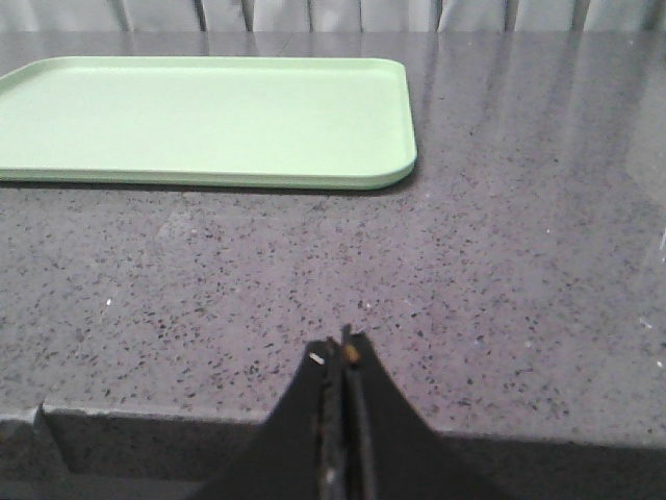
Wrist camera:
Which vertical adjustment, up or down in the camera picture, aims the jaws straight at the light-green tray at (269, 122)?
up
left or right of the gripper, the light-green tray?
left
